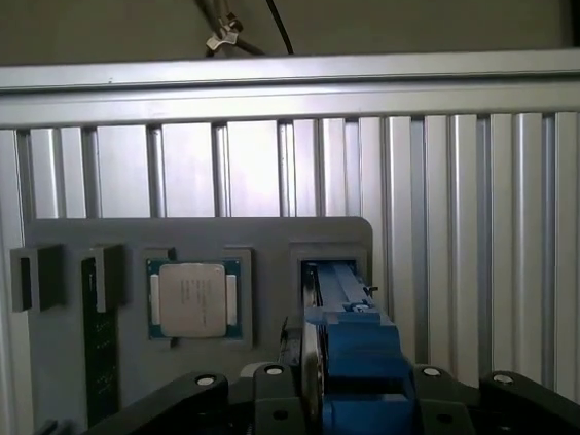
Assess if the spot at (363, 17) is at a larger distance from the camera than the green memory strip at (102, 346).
Yes.
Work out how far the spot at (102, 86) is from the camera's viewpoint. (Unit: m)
0.246 m.
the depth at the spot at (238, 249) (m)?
0.232 m.
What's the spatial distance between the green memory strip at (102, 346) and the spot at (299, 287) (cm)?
11.6 cm.
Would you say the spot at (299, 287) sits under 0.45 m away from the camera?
Yes.
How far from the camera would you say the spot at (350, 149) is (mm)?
245 mm.
